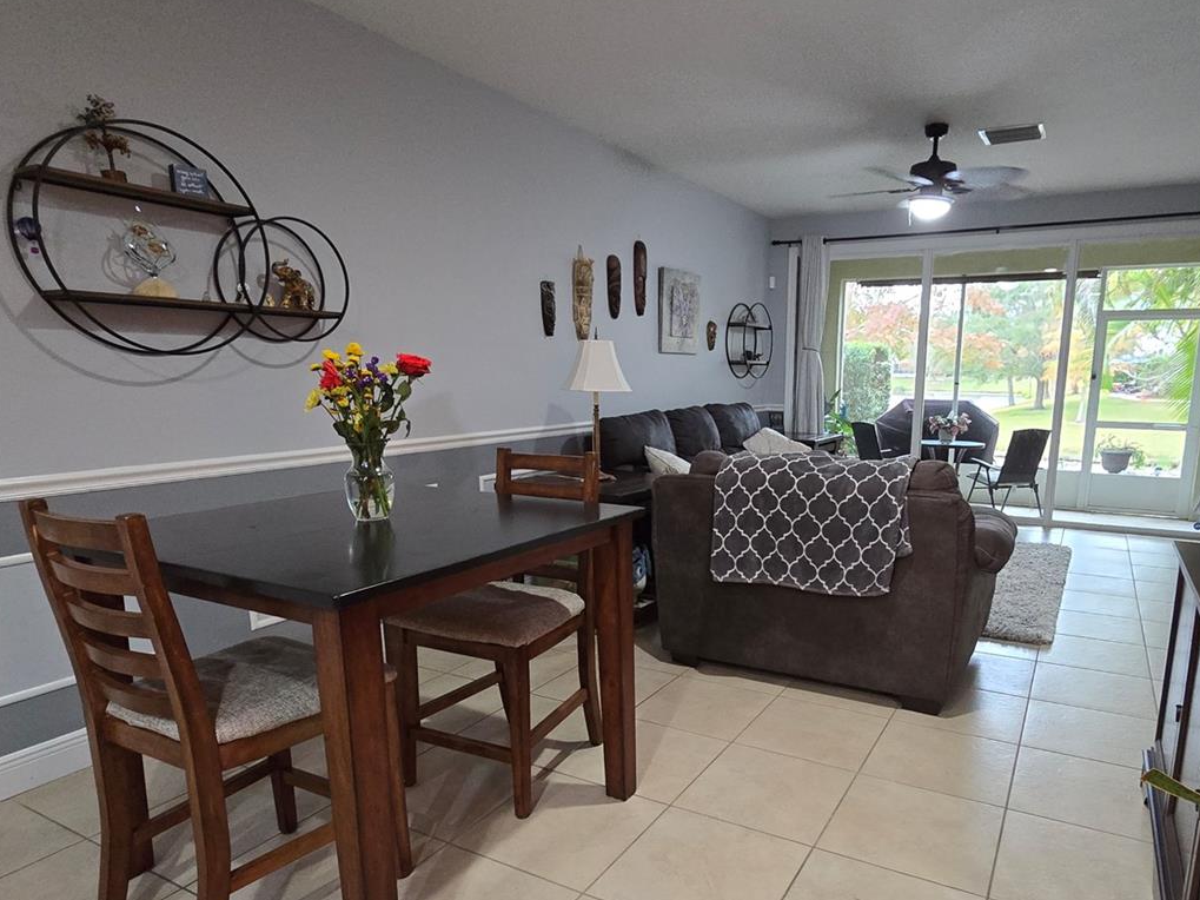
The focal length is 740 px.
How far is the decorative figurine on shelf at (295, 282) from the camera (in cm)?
283.4
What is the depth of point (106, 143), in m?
2.26
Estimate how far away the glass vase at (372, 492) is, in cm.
189.7
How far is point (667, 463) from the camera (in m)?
3.26
